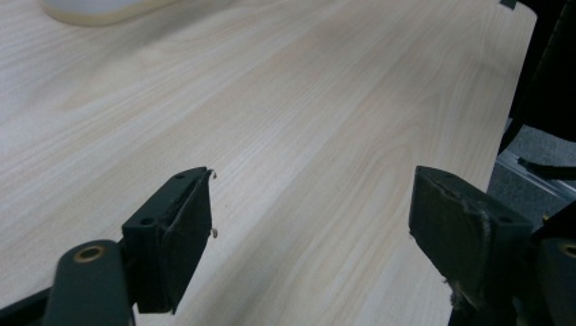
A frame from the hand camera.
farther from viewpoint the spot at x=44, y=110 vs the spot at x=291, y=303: the spot at x=44, y=110
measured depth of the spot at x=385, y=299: 15 cm
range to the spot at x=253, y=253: 15 cm
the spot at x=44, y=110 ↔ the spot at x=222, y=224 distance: 13 cm
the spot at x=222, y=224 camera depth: 15 cm
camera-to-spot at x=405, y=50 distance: 29 cm
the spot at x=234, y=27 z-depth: 25 cm
